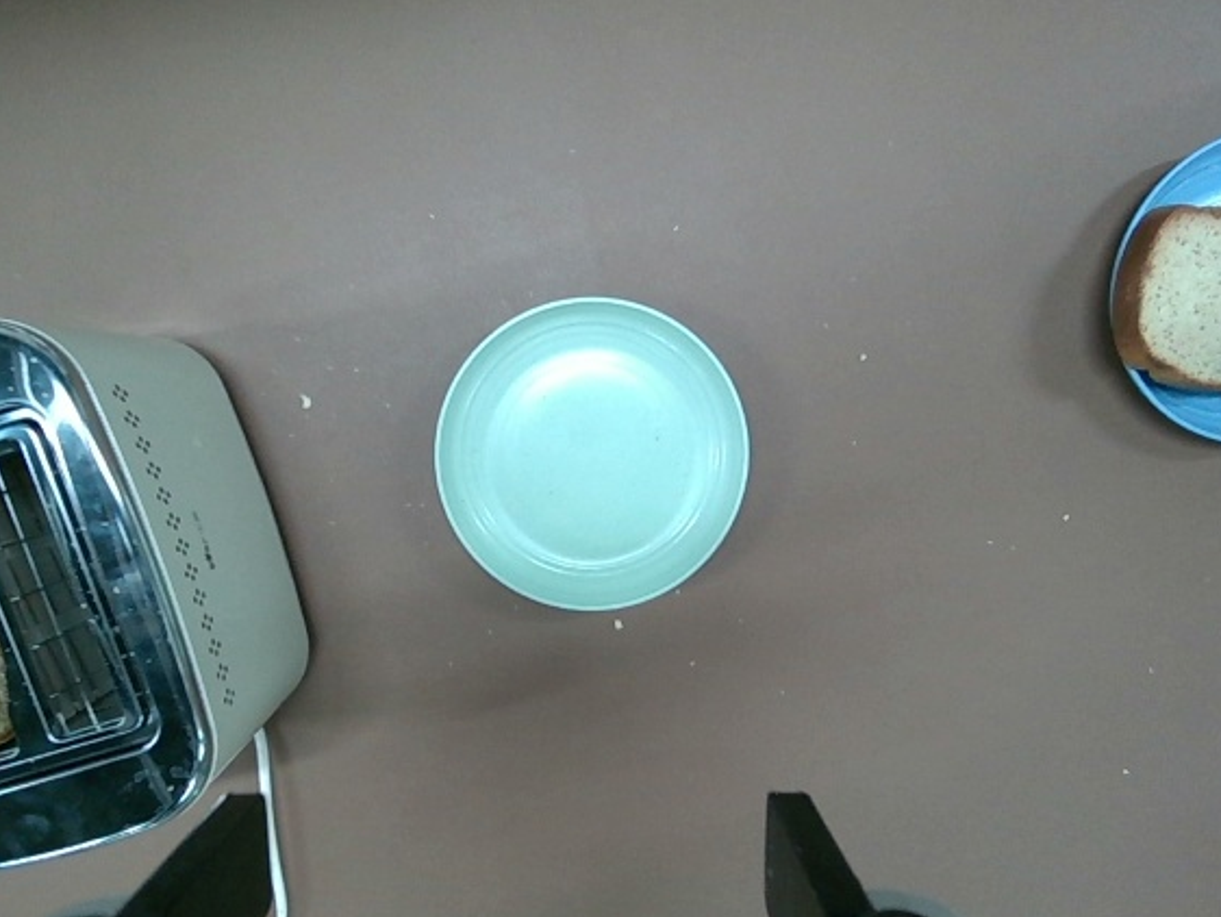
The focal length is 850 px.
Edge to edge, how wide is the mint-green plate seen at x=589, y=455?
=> ~200 millimeters
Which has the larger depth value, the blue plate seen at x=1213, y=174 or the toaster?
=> the blue plate
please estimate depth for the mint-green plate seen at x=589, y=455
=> ~551 millimeters
